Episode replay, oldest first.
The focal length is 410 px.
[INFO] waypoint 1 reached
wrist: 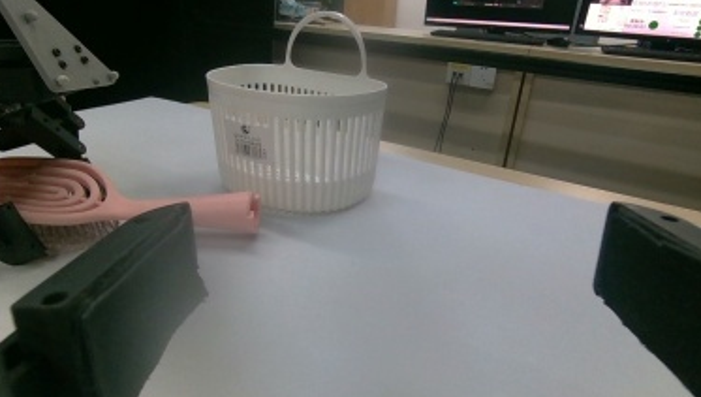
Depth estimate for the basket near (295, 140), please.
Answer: 0.31 m
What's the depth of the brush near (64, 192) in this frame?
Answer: 0.29 m
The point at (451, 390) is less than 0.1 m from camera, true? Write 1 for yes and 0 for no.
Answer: 0
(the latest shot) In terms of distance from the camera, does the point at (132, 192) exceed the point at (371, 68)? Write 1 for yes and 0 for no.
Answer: 0
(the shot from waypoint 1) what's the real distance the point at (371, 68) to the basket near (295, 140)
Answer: 1.39 m
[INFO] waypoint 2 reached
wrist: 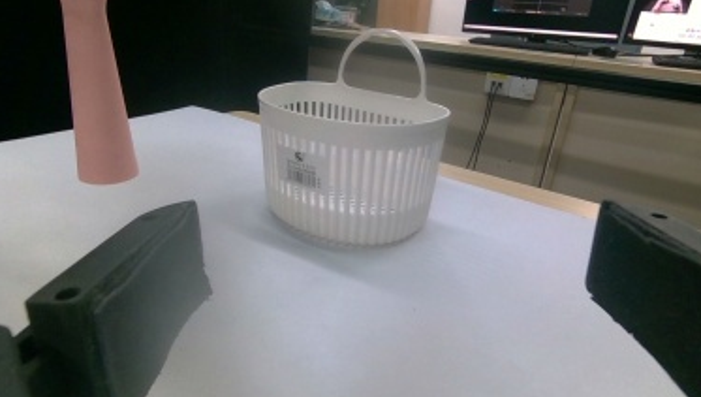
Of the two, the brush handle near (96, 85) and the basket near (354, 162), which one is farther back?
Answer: the basket
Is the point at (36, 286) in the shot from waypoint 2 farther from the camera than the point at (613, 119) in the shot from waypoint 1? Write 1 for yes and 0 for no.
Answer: 0
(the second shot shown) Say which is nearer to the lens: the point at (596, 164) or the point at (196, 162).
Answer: the point at (196, 162)
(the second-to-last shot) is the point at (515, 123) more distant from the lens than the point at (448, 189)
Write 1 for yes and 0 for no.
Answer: 1
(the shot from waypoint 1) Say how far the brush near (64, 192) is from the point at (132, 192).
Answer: 0.08 m
